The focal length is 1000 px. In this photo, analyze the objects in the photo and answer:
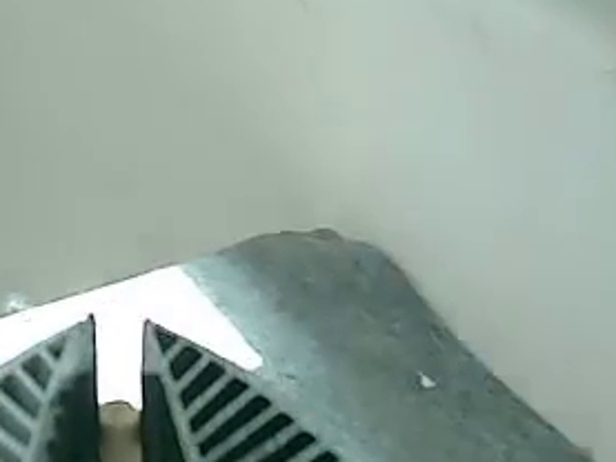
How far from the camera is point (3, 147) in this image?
38.76 inches

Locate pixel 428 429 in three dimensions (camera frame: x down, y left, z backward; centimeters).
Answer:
(10.0, -6.0, -52.3)

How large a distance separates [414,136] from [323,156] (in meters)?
0.077

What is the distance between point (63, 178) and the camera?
0.909m

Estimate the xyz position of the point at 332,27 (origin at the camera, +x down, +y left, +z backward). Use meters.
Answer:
(-0.128, -0.016, -0.632)

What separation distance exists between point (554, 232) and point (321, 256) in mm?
136

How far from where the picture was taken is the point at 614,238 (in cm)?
52.9

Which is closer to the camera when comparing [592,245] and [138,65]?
[592,245]

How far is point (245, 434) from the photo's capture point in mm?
104

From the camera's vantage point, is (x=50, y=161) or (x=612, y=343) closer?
(x=612, y=343)

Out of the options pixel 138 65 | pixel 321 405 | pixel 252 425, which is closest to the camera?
pixel 252 425

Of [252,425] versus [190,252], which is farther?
[190,252]

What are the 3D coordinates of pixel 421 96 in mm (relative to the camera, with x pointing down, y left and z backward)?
(-79, -66, -595)

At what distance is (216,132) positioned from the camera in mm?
736

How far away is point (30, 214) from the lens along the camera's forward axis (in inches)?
38.32

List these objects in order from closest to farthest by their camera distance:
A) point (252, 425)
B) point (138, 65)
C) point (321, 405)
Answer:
point (252, 425) < point (321, 405) < point (138, 65)

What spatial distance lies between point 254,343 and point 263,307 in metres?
0.029

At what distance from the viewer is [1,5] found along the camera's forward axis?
0.931m

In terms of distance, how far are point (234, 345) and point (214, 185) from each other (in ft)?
0.791

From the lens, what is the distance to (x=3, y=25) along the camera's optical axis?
0.935 metres

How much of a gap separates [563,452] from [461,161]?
0.540ft

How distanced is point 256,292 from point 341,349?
5.8cm

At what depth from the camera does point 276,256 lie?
59.8 centimetres
